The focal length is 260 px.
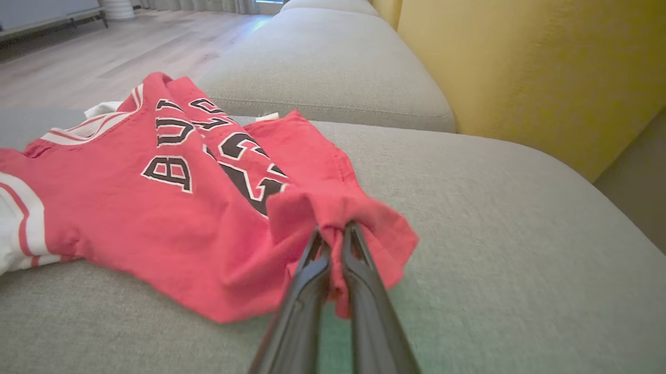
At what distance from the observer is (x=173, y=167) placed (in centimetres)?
20.7

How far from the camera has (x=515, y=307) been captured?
170 millimetres

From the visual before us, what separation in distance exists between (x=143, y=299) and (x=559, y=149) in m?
0.65

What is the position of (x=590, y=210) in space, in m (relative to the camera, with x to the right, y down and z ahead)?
(0.279, 0.003, 0.268)

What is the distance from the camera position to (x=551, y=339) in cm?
15.7

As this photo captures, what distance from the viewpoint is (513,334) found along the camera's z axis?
0.514 feet

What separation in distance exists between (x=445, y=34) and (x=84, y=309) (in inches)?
33.48

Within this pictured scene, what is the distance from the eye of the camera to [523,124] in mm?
450

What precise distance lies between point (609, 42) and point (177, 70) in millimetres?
1811

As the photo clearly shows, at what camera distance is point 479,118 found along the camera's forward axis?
1.618 ft

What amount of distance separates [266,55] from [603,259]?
669 millimetres

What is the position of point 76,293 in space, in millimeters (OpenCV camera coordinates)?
(-154, 51, 146)

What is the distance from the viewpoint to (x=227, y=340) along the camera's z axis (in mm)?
137

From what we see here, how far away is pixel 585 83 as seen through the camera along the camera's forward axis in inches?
15.33

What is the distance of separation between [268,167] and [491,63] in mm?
482

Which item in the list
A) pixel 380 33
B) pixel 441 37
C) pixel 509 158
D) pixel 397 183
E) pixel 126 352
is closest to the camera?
pixel 126 352

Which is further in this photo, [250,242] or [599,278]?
[599,278]

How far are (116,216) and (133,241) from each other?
0.100 ft

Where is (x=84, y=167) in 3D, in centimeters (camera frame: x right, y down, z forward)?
(-21.6, -3.5, 21.4)

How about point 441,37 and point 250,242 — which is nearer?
point 250,242

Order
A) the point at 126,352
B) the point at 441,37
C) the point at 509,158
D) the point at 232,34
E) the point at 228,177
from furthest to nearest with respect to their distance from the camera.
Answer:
the point at 232,34, the point at 441,37, the point at 509,158, the point at 228,177, the point at 126,352

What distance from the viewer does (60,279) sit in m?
0.15

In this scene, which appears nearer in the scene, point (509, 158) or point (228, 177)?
point (228, 177)
